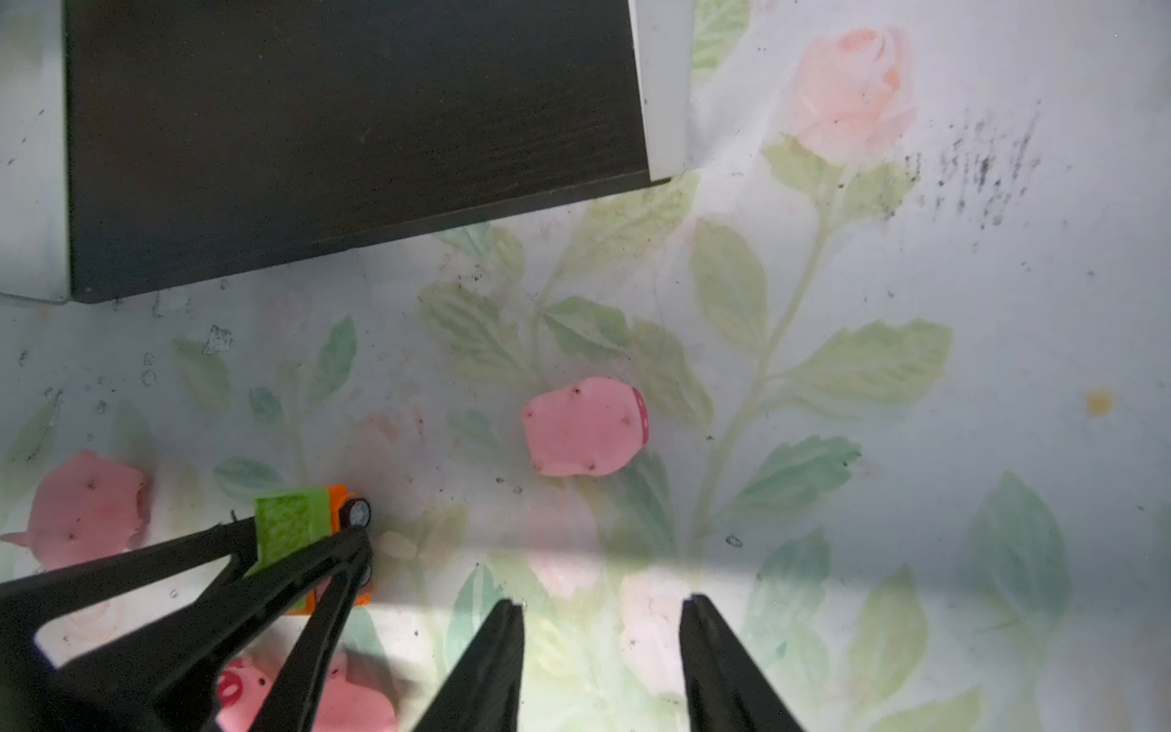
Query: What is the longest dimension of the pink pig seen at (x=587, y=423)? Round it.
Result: The maximum extent of the pink pig seen at (x=587, y=423) is roughly 4 cm.
